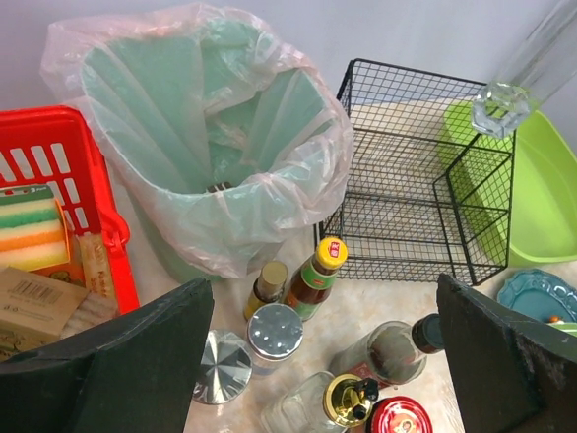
Which direction, right or left, would a robot push the sponge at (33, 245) to get it to the silver-lidded jar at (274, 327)?
=> Right
Quick check: does the small bottle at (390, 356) need to move right to match the stationary gripper's horizontal position? Answer yes or no.
=> No
Would the fingertips go beyond being level with the sponge if the gripper moved 30 centimeters the way it points? Answer yes or no.
=> Yes
gripper goes 20 centimeters forward, fingertips short of the small bottle? Answer yes or no.
=> No
Looking at the picture, is the small bottle down or up from the sponge? Just say which.
=> Down
